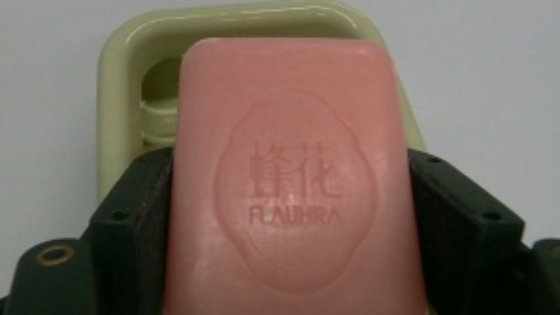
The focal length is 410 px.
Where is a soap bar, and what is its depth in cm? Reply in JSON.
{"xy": [295, 302], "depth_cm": 7.4}
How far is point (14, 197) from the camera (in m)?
0.13
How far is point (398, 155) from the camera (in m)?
0.08
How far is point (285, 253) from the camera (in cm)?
7.6
